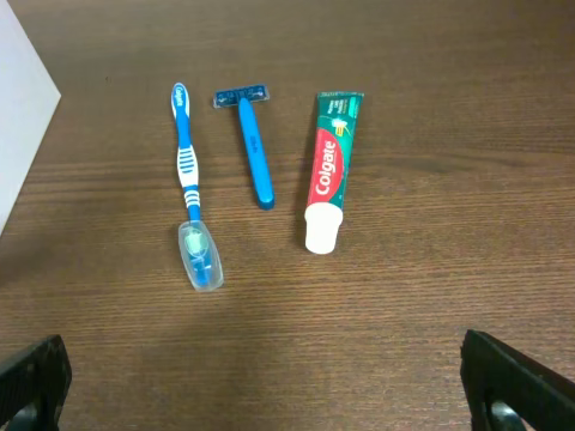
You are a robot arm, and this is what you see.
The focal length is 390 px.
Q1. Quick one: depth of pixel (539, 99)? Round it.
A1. about 31 cm

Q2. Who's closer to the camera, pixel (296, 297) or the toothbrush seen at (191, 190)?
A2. pixel (296, 297)

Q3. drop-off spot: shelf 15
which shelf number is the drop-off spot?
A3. the drop-off spot is shelf 15.

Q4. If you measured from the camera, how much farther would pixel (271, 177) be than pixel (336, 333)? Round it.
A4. about 6 cm

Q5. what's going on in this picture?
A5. a blue and white toothbrush with a clear head cover, a blue razor and a tube of colgate toothpaste are laid out on a dark wooden surface, with dark gripper tips at the bottom corners.

